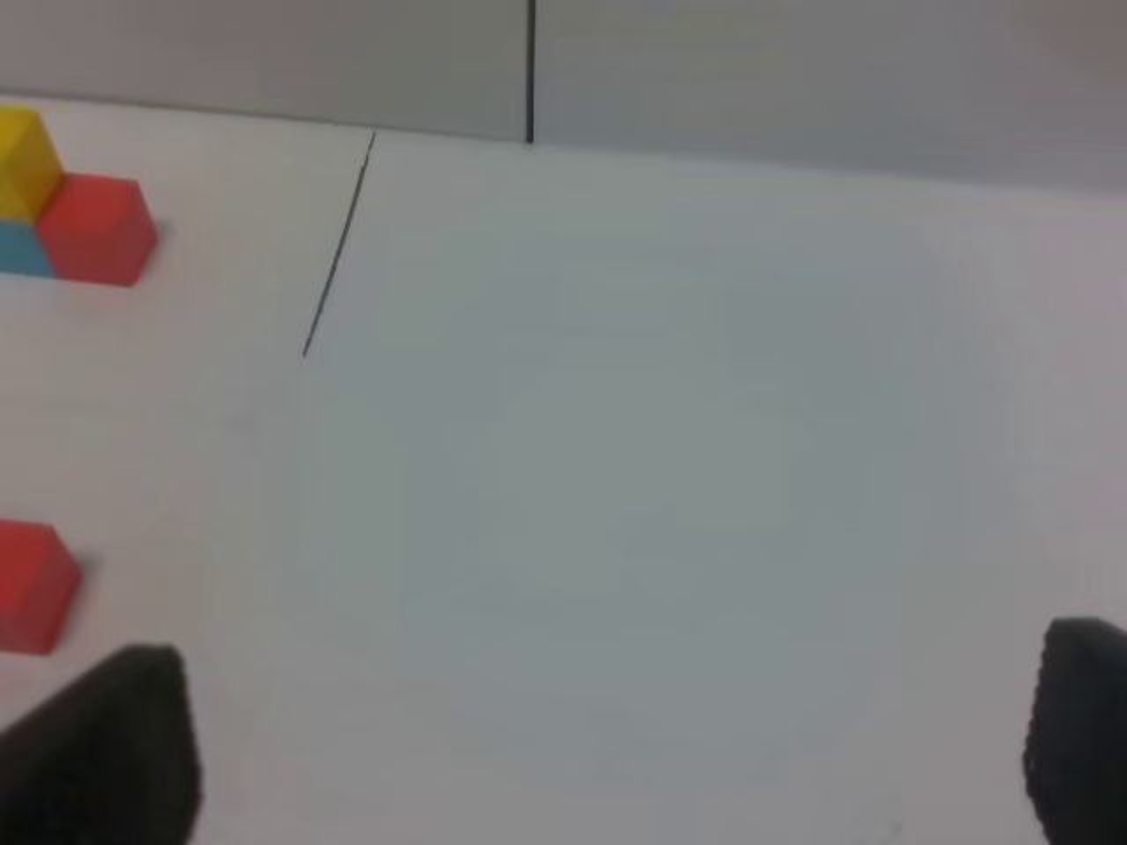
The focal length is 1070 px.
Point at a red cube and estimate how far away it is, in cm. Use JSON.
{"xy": [25, 585], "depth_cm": 43.4}
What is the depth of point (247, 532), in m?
0.491
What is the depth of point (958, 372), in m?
0.564
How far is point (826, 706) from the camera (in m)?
0.447
